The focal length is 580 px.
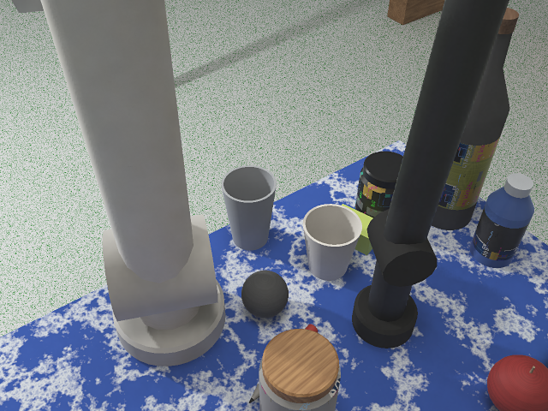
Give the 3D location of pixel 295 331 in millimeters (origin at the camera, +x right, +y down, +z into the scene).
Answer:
(21, 120, 547)

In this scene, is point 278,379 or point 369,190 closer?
point 278,379

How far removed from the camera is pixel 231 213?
732mm

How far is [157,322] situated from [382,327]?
252 mm

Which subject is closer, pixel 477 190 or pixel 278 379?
pixel 278 379

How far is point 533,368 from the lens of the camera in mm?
578

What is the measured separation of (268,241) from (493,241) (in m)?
0.29

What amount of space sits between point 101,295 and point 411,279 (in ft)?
1.25

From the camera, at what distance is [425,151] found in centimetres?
49.1

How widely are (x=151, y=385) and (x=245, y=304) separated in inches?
5.44

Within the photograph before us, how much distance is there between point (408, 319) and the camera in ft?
2.17

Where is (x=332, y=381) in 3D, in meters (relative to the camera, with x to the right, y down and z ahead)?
(0.052, 0.156, 0.512)

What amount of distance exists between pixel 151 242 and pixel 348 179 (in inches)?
16.98

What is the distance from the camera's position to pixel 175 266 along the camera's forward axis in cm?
57.1

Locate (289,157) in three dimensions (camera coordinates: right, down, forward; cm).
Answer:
(5.3, -15.9, 193.6)

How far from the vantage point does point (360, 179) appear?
76.8 centimetres

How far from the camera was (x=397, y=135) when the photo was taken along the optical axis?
2.03m

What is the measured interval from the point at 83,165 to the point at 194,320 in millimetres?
1380

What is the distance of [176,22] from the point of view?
2617 mm

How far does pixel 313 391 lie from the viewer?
504 millimetres
